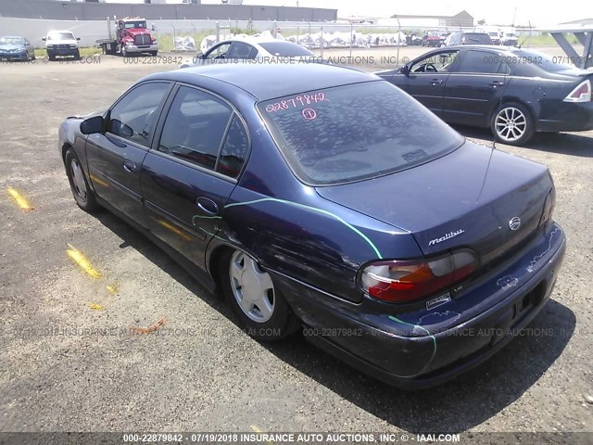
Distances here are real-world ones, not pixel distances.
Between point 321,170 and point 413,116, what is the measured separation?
41.0 inches

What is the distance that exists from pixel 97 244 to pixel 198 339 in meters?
1.96

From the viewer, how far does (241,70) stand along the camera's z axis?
11.5 feet

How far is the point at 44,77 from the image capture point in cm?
1808

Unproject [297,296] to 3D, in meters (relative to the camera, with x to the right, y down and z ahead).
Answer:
(0.01, 0.39, 2.57)

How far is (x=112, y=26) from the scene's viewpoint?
127ft

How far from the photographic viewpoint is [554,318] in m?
3.25

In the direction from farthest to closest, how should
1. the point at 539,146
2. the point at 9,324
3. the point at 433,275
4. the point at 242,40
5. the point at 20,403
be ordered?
the point at 242,40 → the point at 539,146 → the point at 9,324 → the point at 20,403 → the point at 433,275

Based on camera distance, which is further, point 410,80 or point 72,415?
point 410,80

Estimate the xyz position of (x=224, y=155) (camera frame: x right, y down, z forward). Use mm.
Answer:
(-454, -424, 3037)

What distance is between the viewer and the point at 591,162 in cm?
684

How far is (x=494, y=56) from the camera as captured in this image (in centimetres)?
796

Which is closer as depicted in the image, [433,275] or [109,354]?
[433,275]

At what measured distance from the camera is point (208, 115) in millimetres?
3240

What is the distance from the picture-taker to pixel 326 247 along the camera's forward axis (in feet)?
7.72

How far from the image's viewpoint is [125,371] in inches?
114

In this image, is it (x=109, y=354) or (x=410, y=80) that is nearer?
(x=109, y=354)

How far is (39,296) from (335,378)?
2.42 m

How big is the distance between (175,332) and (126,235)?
1.86 metres

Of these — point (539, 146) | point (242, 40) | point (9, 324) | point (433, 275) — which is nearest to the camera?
point (433, 275)

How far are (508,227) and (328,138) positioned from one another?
1117 mm

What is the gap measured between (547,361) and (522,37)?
154 ft

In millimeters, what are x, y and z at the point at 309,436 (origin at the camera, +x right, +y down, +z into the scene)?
(63, 1075, 2420)
